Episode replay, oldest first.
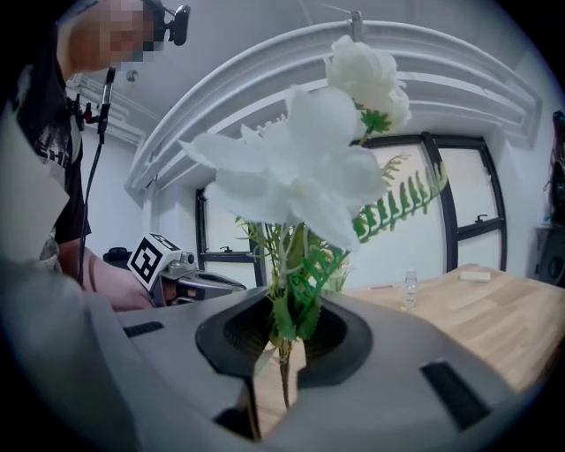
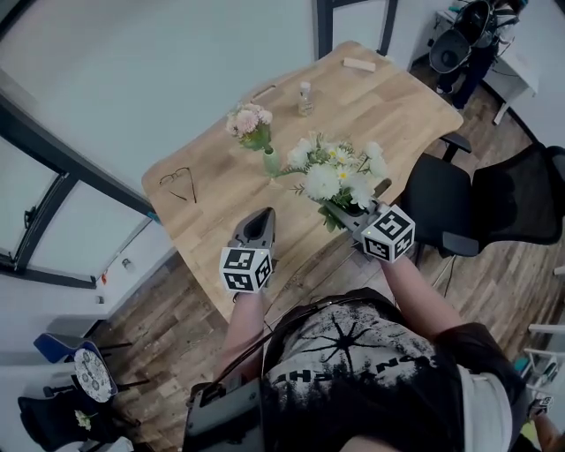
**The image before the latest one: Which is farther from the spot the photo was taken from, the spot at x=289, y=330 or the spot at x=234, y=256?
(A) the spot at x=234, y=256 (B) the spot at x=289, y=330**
A

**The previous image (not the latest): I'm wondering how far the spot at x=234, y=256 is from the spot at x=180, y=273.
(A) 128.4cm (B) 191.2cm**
A

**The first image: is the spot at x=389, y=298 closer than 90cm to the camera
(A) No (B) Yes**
B

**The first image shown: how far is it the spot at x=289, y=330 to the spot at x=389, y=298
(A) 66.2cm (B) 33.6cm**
A

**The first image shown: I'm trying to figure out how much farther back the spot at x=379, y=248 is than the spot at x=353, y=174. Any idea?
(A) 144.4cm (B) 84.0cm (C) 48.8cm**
B

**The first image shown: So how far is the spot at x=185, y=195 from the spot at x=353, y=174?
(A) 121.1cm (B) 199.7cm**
B

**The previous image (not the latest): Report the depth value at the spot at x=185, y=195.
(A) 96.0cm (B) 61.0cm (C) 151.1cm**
C

